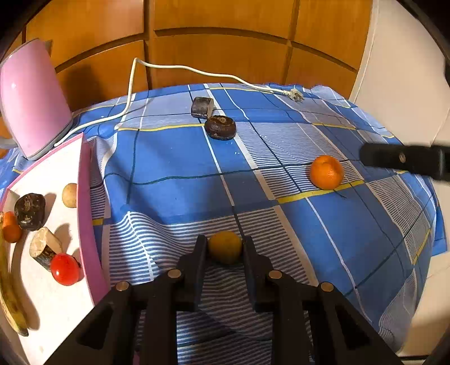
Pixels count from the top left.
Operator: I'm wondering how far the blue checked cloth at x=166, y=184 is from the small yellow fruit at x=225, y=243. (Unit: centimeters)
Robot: That's roughly 8.9 cm.
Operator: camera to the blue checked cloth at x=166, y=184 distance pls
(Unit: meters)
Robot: The camera is 0.163 m from the blue checked cloth at x=166, y=184.
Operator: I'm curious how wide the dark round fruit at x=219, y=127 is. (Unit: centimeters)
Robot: It's about 4.2 cm across.
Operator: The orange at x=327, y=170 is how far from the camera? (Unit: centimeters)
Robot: The depth is 15.9 cm.
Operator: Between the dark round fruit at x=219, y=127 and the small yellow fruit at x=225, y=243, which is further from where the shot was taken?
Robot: The dark round fruit is further away.
